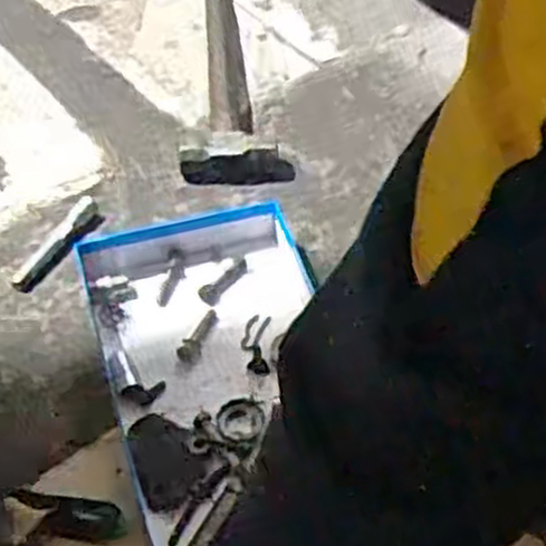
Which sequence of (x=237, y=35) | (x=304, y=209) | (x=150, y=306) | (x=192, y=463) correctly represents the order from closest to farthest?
1. (x=192, y=463)
2. (x=150, y=306)
3. (x=304, y=209)
4. (x=237, y=35)

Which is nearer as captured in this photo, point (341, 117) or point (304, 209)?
point (304, 209)

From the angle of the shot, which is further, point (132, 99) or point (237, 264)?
point (132, 99)

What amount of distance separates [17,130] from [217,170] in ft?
0.83

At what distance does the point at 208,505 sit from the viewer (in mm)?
716

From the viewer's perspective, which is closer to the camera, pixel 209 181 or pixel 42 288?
pixel 42 288

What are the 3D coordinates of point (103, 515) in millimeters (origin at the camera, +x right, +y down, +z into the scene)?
(-138, 198, 714)

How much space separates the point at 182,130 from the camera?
3.594 ft

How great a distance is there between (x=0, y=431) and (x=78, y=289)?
0.557 ft

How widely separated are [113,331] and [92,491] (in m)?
0.17

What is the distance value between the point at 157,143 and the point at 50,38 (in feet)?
0.83

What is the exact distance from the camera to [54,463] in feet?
2.45

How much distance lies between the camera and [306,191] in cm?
99.0

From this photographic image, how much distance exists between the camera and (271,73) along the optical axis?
1.18 m

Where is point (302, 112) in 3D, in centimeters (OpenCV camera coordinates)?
(3.8, -20.4, 110.0)

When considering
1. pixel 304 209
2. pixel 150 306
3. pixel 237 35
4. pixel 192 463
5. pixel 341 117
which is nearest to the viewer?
pixel 192 463

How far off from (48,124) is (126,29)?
0.24 metres

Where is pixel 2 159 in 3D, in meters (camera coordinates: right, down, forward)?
(-0.315, -0.133, 1.044)

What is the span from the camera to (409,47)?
122.3cm

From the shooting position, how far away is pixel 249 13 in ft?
4.18

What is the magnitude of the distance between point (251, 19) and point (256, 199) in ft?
1.35

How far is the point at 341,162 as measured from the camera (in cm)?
102.5

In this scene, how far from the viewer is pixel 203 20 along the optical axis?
4.087 ft
